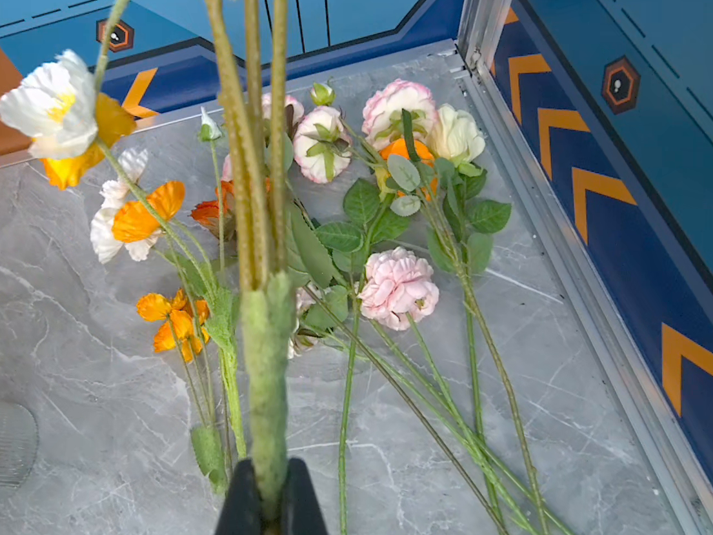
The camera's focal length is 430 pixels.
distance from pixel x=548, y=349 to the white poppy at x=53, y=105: 43cm
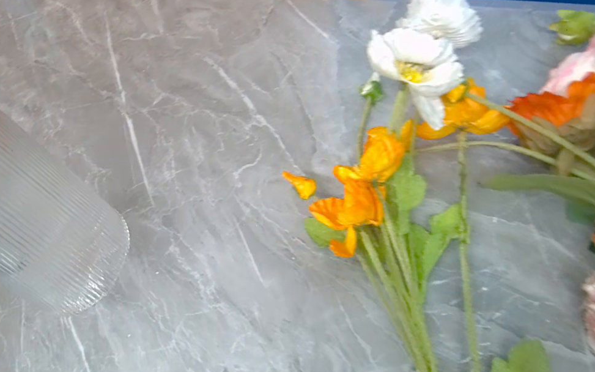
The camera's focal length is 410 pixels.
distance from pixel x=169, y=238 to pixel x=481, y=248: 25cm
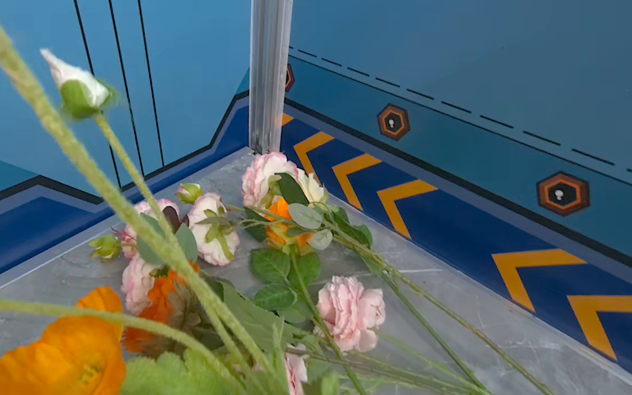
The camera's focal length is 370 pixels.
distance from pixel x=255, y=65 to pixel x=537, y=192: 41cm
